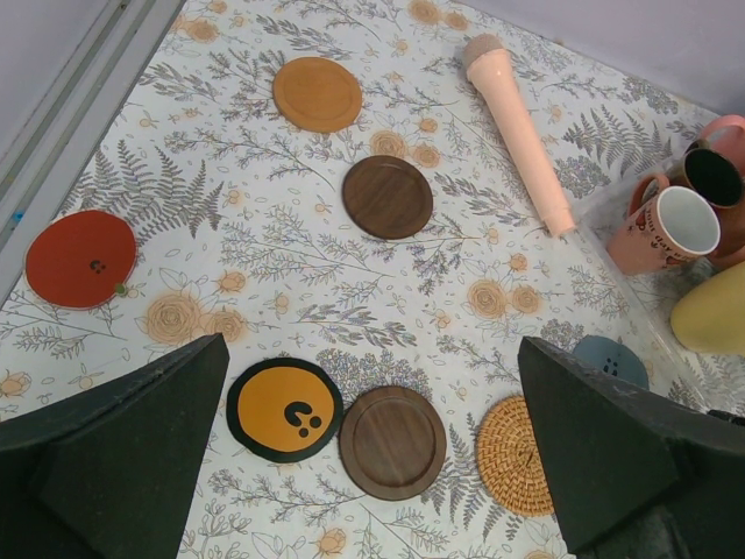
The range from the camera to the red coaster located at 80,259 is 15.7 in.
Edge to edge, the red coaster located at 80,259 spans 3.0 in.
